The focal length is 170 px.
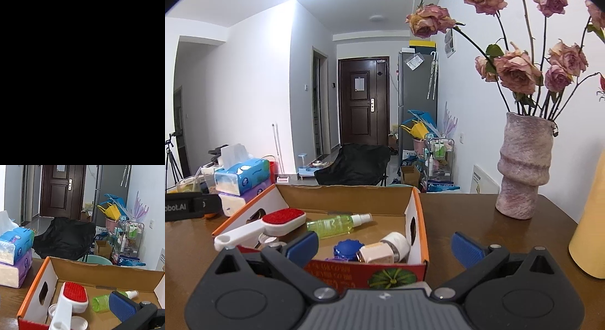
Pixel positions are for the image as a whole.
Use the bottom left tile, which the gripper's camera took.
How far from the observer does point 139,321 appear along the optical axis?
0.261 feet

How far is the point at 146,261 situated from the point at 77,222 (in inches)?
34.63

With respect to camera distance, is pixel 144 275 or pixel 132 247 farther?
pixel 132 247

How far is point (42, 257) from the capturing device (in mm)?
1490

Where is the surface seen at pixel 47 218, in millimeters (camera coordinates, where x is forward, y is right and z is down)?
(4584, -956, -798)

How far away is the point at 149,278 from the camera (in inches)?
17.76

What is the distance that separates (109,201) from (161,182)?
1.216 m

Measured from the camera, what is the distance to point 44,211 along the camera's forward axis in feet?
15.629

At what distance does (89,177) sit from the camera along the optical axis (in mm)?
4434

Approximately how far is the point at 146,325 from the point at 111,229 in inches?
104.76

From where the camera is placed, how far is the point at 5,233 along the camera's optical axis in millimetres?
385

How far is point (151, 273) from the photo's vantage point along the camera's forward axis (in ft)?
1.464

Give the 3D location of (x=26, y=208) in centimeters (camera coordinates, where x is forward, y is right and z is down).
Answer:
(375.4, -127.1, -92.1)

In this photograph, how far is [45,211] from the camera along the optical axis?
15.602 feet

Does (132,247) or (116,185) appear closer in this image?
(132,247)

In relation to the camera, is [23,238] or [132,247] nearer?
[23,238]

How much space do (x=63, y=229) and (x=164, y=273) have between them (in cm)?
140.6
